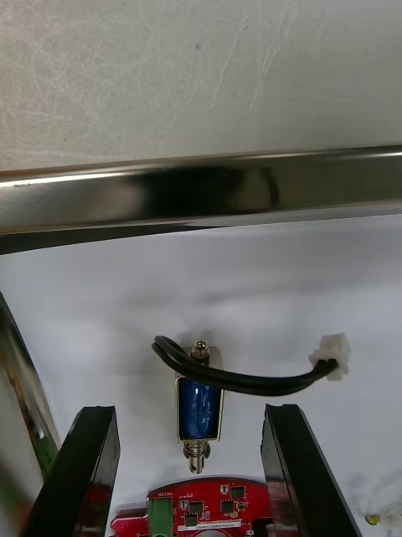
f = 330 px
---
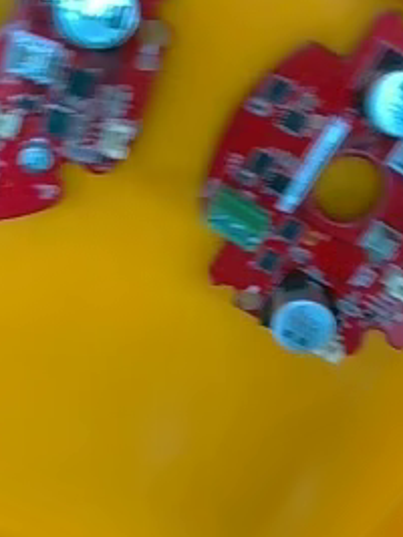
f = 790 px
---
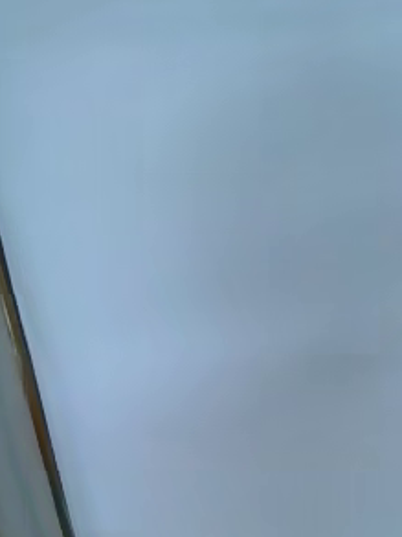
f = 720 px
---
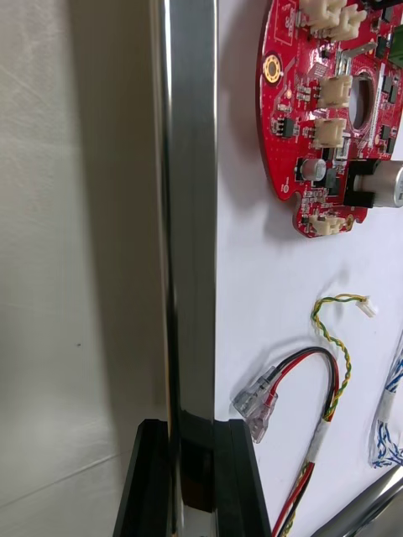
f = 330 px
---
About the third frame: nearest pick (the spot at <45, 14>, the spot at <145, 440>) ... spot at <45, 14>
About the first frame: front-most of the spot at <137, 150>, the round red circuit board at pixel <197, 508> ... spot at <137, 150>
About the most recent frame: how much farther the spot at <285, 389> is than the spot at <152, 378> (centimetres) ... 4.8
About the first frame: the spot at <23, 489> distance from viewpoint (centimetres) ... 11.2
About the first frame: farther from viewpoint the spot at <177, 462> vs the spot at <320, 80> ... spot at <177, 462>
